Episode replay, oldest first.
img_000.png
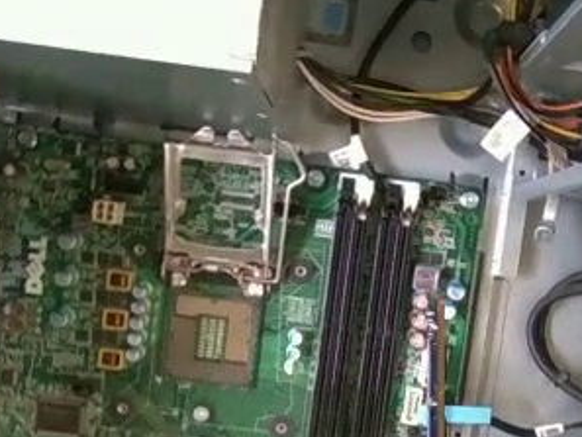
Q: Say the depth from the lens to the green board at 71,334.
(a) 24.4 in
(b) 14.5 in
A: (b) 14.5 in
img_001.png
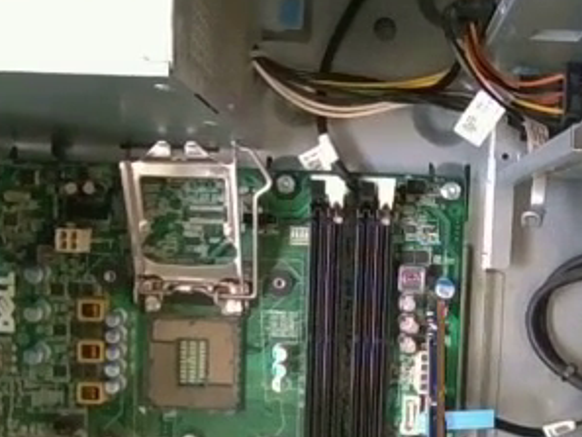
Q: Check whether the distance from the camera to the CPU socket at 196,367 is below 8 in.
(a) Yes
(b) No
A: (b) No
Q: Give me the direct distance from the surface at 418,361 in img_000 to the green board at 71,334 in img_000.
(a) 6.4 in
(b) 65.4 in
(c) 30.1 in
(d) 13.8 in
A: (a) 6.4 in
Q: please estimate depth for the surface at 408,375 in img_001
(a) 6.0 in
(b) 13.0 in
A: (b) 13.0 in
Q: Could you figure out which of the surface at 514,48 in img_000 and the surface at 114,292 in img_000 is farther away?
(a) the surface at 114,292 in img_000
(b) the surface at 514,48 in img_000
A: (a) the surface at 114,292 in img_000
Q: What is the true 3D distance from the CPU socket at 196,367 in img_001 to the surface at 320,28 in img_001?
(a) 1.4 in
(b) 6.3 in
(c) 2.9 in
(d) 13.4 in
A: (b) 6.3 in
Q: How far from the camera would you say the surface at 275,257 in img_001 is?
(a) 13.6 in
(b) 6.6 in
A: (a) 13.6 in
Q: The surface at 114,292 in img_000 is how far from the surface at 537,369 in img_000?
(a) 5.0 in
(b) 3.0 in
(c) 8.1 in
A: (c) 8.1 in
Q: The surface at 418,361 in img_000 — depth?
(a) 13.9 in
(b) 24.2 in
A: (a) 13.9 in
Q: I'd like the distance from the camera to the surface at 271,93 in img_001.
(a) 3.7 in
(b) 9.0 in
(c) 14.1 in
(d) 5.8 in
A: (c) 14.1 in
